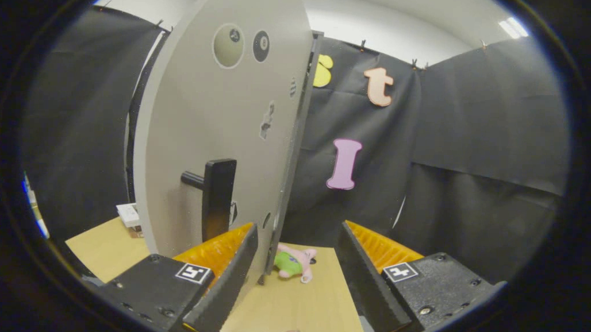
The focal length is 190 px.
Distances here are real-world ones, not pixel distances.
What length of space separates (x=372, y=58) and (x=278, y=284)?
4.529 feet

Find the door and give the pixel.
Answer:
(218, 115)

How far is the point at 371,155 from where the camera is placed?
0.959m

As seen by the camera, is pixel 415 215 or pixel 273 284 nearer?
pixel 273 284

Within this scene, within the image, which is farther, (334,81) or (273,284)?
(334,81)

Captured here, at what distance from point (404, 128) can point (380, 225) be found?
68.6 centimetres

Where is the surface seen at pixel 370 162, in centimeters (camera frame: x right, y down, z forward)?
(41.4, -1.8, 96.6)

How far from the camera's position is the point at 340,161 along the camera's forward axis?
0.969 m

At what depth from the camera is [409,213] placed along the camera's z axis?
89.8 centimetres

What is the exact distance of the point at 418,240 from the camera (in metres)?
0.760

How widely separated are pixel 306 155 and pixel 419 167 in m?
0.670

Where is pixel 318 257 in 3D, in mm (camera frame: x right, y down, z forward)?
(113, 515, 792)

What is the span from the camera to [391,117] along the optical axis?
0.906m

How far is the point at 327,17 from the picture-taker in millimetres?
849

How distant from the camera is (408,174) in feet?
3.121

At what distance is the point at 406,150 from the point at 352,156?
0.346 m

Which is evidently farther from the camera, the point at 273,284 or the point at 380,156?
the point at 380,156

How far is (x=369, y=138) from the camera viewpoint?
94.1 cm
